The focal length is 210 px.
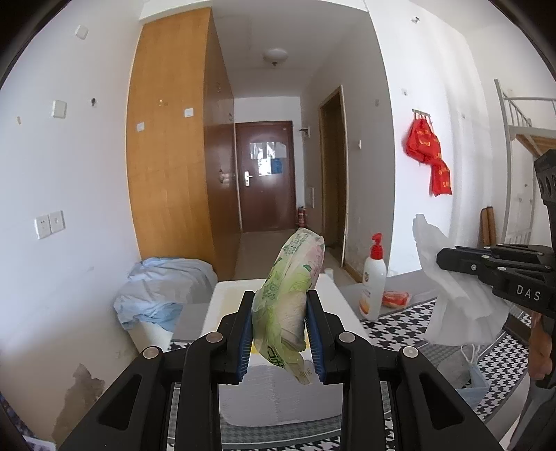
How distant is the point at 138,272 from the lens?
1163 mm

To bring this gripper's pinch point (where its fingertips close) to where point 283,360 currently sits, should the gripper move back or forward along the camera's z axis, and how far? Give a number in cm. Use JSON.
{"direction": "back", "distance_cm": 4.0}

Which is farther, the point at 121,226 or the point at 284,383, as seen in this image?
the point at 121,226

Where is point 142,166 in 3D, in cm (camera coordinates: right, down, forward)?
(-89.6, -49.0, 113.4)

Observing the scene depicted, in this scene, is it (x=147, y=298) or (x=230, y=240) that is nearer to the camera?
(x=147, y=298)

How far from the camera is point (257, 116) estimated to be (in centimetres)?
331.5

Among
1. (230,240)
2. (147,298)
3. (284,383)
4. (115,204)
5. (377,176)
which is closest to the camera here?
(284,383)

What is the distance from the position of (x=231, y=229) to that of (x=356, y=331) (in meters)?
2.296

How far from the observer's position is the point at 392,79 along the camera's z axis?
1041 millimetres

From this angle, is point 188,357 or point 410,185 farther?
point 410,185

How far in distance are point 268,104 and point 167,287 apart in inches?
138.95

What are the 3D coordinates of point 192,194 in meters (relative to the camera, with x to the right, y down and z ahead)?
(-0.548, -0.295, 1.246)

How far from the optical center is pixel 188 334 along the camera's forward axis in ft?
1.358

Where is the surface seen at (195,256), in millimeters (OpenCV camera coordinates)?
(-572, 101, 1370)

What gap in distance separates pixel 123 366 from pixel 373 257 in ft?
4.442

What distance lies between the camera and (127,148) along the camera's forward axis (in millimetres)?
1073

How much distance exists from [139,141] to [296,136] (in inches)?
117.25

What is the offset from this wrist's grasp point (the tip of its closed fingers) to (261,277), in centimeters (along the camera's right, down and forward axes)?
(-19.4, 34.9, 209.4)

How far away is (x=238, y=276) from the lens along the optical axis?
226.1 centimetres

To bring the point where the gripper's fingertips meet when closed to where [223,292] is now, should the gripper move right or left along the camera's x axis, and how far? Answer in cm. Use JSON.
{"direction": "left", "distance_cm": 8.1}

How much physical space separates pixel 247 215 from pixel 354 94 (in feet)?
9.017

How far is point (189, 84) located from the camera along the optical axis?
3.317ft

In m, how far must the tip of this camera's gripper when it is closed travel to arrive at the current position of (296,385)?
0.125

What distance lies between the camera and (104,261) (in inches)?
34.55

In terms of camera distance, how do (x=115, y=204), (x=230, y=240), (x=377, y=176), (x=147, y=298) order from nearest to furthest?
(x=147, y=298) < (x=115, y=204) < (x=377, y=176) < (x=230, y=240)

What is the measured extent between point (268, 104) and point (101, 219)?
3430 mm

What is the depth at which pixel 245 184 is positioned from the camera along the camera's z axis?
11.964 ft
